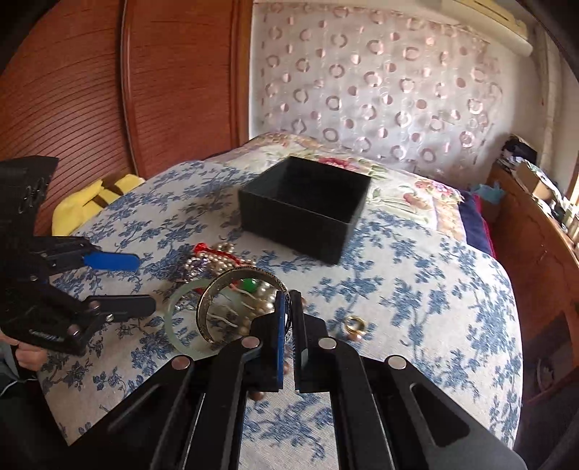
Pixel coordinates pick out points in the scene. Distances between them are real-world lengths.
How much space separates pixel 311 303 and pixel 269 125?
2.31 meters

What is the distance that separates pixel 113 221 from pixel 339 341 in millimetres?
373

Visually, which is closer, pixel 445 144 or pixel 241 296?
pixel 241 296

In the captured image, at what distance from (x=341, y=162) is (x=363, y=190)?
101.7 centimetres

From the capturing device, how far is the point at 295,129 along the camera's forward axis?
202.3 centimetres

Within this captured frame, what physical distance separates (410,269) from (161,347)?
27.2 cm

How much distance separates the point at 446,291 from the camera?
0.21 metres

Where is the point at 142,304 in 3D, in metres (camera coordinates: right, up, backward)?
(-0.105, -0.044, -0.132)

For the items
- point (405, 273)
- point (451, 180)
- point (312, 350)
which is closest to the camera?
point (312, 350)

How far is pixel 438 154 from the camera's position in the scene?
1533 mm

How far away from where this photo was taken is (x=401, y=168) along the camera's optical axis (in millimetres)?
1807

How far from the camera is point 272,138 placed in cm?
131.5

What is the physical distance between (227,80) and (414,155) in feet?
5.39

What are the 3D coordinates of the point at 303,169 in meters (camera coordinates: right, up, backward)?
(0.023, 0.110, -0.314)

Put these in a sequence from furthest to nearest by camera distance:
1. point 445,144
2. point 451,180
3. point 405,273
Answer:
1. point 451,180
2. point 445,144
3. point 405,273

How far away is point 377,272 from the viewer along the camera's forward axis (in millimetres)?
230

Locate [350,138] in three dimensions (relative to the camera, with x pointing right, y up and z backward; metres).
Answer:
(0.578, 0.982, -1.855)

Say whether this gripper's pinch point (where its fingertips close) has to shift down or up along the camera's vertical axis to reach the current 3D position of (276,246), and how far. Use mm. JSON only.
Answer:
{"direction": "up", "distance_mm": 34}

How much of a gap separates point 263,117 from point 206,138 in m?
1.25

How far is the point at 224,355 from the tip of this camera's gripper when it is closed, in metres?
0.06

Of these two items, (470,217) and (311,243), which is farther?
(470,217)

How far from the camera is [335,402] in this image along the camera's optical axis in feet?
0.18

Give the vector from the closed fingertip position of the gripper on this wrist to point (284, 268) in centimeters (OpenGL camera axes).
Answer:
(-0.5, 1.1, -10.2)

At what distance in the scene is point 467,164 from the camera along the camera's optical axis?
141.4 cm

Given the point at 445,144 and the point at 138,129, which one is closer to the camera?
the point at 138,129

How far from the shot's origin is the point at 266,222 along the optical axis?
0.24 metres

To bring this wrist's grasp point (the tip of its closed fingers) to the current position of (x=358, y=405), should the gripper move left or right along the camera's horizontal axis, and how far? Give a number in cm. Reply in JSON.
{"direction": "right", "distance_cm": 1.9}
